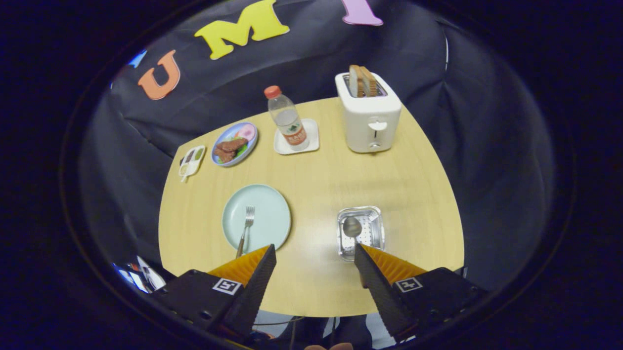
The photo places the spoon at (352, 227) at a depth of 29.6 cm.
Along the camera's viewing axis, the white toaster at (369, 116) is 28.7 cm out.
Looking through the camera, the silver fork at (247, 224) is about 36.7 cm away.
Looking through the camera, the small sauce dish at (192, 161) is about 54.6 cm away.
From the lens, the surface at (269, 99) is about 29.3 cm away.
The pale green plate at (272, 208) lies at a distance from the silver fork at (247, 224) of about 8.6 cm.
The distance from the small sauce dish at (192, 161) to the spoon at (352, 227) is 67.7 cm.
